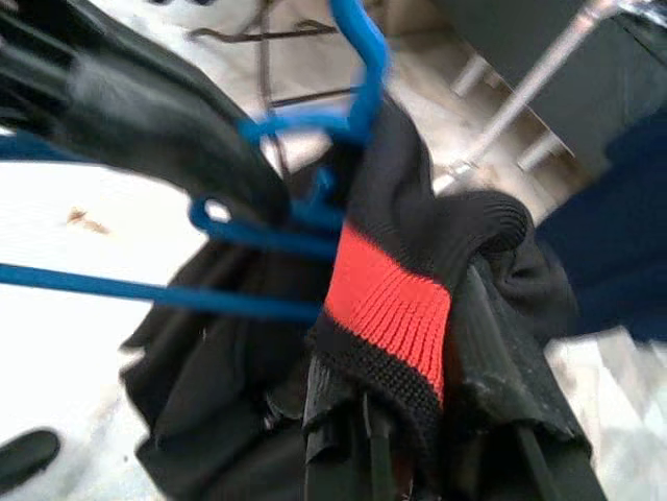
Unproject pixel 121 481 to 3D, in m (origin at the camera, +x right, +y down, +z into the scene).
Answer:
(-0.364, 0.398, 0.696)

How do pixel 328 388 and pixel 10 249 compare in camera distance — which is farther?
pixel 10 249

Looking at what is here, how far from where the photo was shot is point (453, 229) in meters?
0.073

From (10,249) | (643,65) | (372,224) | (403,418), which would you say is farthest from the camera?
(643,65)

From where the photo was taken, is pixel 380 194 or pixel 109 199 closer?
pixel 380 194

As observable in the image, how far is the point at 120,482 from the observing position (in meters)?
0.695

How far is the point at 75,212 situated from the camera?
0.866 meters

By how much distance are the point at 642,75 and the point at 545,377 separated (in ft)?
4.421

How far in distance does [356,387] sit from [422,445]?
11mm

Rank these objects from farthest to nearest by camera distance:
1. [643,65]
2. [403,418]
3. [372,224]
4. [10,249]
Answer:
[643,65] > [10,249] > [372,224] > [403,418]

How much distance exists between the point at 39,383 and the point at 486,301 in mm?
873

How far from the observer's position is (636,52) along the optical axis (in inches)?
42.09

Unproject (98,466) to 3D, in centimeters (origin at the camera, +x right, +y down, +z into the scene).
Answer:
(-39.9, 37.0, 69.1)

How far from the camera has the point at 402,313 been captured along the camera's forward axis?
6.0cm

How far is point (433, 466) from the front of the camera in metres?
0.057

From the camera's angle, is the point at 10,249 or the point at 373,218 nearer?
the point at 373,218

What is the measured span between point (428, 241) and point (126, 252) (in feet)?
3.003

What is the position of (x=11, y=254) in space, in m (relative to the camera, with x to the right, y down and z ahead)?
(-0.622, 0.018, 0.790)

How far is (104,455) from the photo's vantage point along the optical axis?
0.702 m

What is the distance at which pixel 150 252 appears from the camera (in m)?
0.883

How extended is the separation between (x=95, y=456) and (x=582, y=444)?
0.841 m

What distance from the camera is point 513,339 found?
0.062 m
